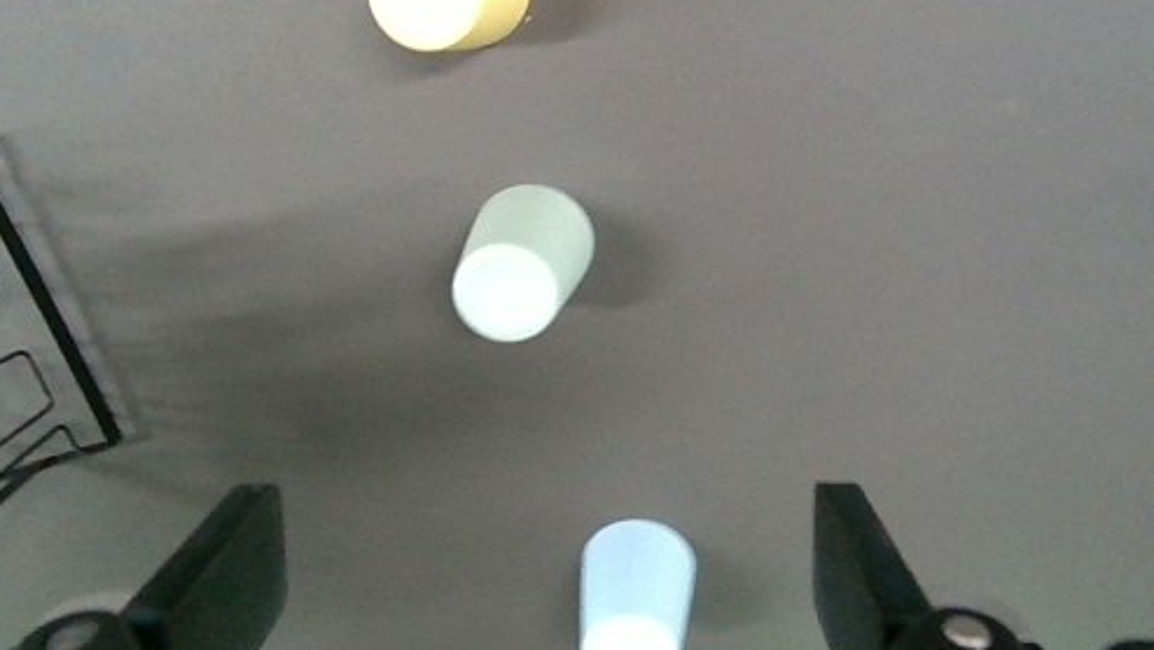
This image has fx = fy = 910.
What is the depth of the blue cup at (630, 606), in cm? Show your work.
Real size ≈ 7.3 cm
Edges: (580, 606), (692, 606)
Size in the image = 692 - 580 = 112 px
Distance from the camera = focal length * real size / size in the image = 910 * 7.3 / 112 = 59.3 cm
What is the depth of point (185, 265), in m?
0.590
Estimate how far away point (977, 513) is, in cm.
59.0
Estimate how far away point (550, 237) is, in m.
0.503
